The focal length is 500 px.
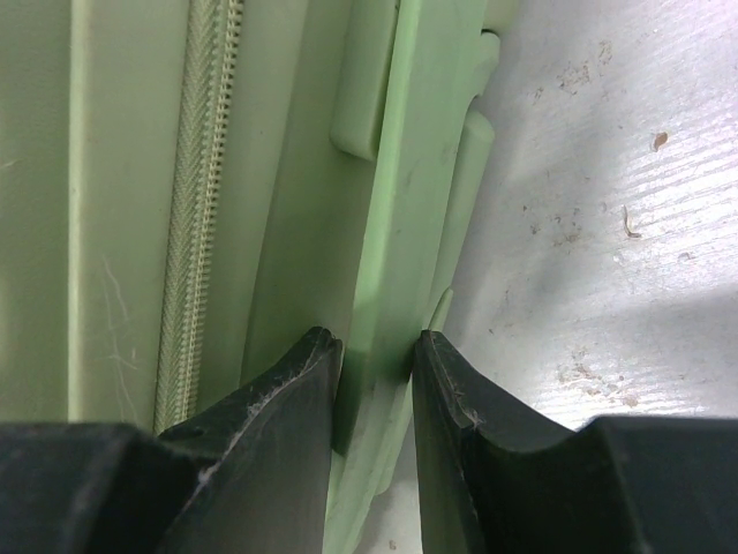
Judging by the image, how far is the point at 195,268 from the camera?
0.107 metres

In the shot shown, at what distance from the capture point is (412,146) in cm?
11.2

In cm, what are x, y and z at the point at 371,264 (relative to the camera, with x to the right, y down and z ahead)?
(0.1, -0.3, 11.9)

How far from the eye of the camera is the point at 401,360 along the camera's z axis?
0.140 m

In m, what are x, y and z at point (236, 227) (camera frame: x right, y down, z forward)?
(-0.029, -0.011, 0.111)

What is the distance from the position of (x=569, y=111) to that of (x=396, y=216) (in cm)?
9.4

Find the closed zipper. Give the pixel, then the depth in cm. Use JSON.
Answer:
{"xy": [197, 208], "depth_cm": 10.2}

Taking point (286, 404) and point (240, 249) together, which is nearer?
point (286, 404)

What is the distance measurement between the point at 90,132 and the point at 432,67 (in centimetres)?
6.9

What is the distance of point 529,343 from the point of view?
19.0 centimetres

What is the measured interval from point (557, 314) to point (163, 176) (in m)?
0.142

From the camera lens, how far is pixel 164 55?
8.7 centimetres

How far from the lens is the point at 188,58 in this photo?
0.089 meters

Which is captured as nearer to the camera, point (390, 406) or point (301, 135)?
point (301, 135)

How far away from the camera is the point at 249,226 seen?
0.113 meters

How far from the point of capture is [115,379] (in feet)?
0.366

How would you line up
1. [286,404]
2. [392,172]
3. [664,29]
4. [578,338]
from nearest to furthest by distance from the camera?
[286,404] < [392,172] < [664,29] < [578,338]
